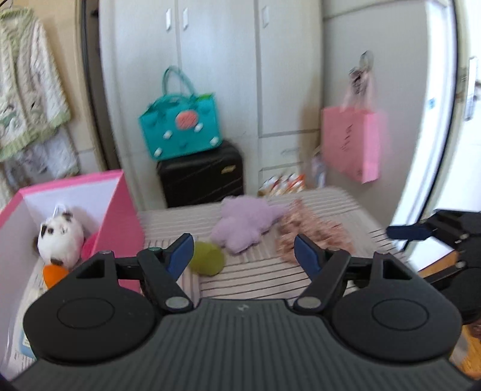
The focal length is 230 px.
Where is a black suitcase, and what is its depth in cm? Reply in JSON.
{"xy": [206, 177], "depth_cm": 89.3}
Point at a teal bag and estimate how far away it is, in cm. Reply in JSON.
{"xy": [179, 125], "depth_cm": 79.4}
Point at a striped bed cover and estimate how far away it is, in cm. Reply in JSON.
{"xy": [256, 273], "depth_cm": 25.8}
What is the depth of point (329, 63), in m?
0.962
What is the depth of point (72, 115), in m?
0.886
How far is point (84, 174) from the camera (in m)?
1.066
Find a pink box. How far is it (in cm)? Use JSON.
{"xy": [99, 200], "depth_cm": 26.4}
